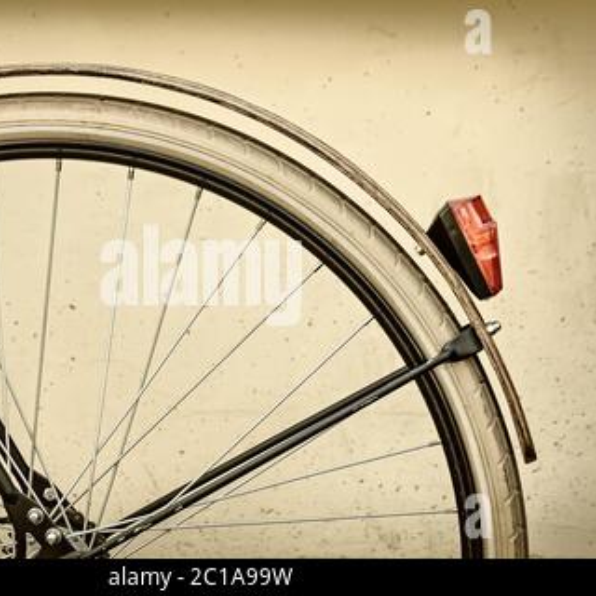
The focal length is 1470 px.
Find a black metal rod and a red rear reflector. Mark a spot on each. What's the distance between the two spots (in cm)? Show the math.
Black metal rod: at (270, 447), depth ≈ 112.0 cm
Red rear reflector: at (470, 244), depth ≈ 108.9 cm
Offset in the image plane ≈ 21.3 cm
Depth offset = 112.0 - 108.9 = 3.1 cm
Straight-line distance = sqrt(offset in the image plane^2 + depth offset^2) = sqrt(21.3^2 + 3.1^2) = 21.5 cm
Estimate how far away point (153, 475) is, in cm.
148.4
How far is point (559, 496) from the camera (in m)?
1.491
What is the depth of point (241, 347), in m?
1.483
